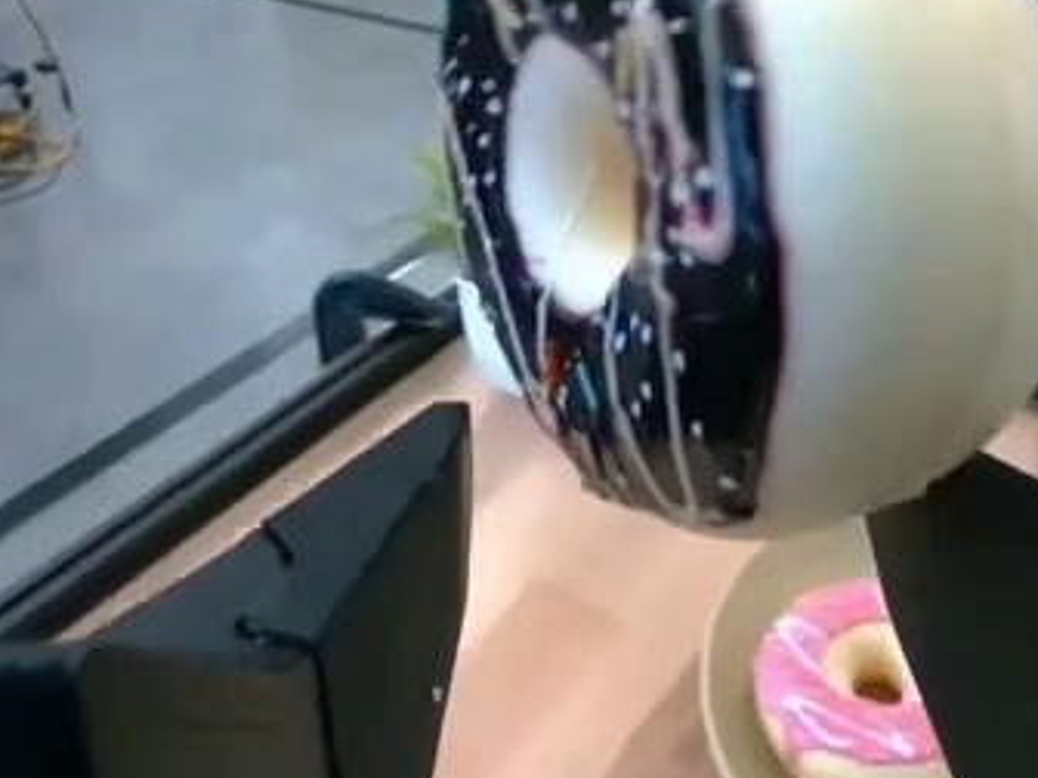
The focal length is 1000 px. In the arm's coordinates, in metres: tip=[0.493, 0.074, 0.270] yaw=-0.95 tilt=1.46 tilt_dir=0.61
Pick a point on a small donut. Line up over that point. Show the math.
Small donut: pixel (770, 140)
Where the gripper would land: (681, 450)
Gap right in the picture ≈ 0.000 m
Gap up in the picture ≈ -0.027 m (measured in the arm's xy plane; from this camera angle, the point appears above the landing spot)
Picture right, in the arm's axes = (cos(yaw), sin(yaw)) = (cos(-0.95), sin(-0.95)) = (0.582, -0.813)
Picture up, in the arm's axes = (-sin(yaw), cos(yaw)) = (0.813, 0.582)
Move = gap right * picture right + gap up * picture up = 0.000 * (0.582, -0.813) + (-0.027) * (0.813, 0.582) = (-0.022, -0.016) m
Goal = tip + move = (0.493, 0.074) + (-0.022, -0.016) = (0.471, 0.058) m
Distance to move = sqrt((-0.022)^2 + (-0.016)^2) = 0.027 m
Lined up already (within 0.02 m)? 0.027 >= 0.02, so no
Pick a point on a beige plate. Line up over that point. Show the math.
Beige plate: pixel (804, 563)
Where the gripper would land: (681, 450)
Gap right in the picture ≈ 0.080 m
Gap up in the picture ≈ 0.208 m (measured in the arm's xy plane; from this camera angle, the point appears below the landing spot)
Picture right, in the arm's axes = (cos(yaw), sin(yaw)) = (cos(-0.95), sin(-0.95)) = (0.582, -0.813)
Picture up, in the arm's axes = (-sin(yaw), cos(yaw)) = (0.813, 0.582)
Move = gap right * picture right + gap up * picture up = 0.080 * (0.582, -0.813) + 0.208 * (0.813, 0.582) = (0.216, 0.056) m
Goal = tip + move = (0.493, 0.074) + (0.216, 0.056) = (0.709, 0.130) m
Distance to move = sqrt(0.216^2 + 0.056^2) = 0.223 m
Lined up already (within 0.02 m)? 0.223 >= 0.02, so no
